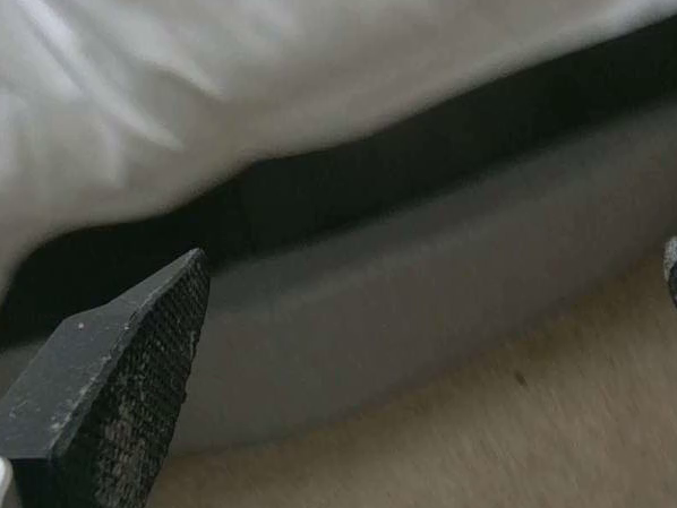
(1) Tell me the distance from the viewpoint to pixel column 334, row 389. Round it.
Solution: 25 in
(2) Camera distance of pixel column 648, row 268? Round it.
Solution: 28 in
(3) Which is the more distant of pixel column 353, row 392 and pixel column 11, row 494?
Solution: Pixel column 353, row 392
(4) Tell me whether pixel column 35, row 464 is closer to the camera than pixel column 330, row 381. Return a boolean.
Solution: True
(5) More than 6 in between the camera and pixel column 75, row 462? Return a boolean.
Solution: False
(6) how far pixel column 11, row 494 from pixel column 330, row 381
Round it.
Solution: 22 in
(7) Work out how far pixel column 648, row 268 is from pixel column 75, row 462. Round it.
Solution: 31 in
